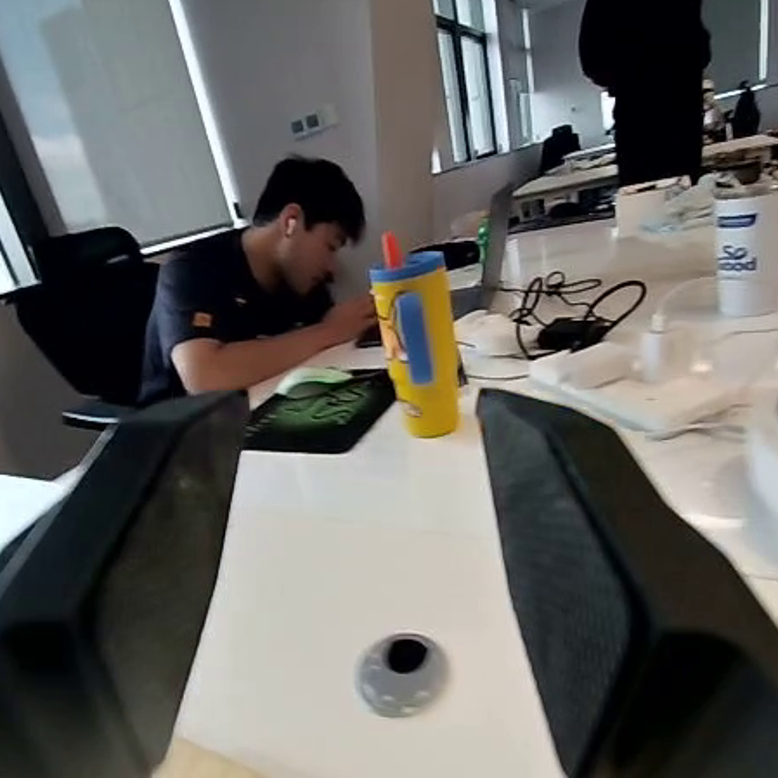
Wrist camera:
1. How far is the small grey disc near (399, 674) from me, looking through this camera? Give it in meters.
Approximately 0.331 meters.
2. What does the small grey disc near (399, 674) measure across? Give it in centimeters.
About 5.9 centimeters across.
